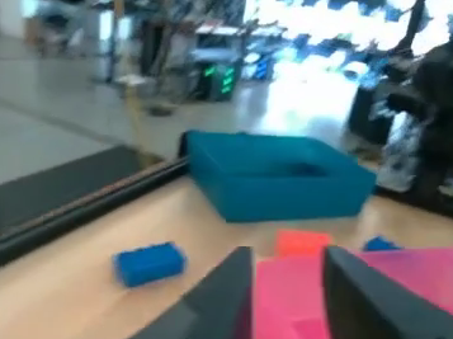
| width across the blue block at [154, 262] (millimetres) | 33 |
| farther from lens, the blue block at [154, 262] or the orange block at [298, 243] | orange block |
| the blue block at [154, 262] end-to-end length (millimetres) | 66 |
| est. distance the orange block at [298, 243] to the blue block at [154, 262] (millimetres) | 175 |
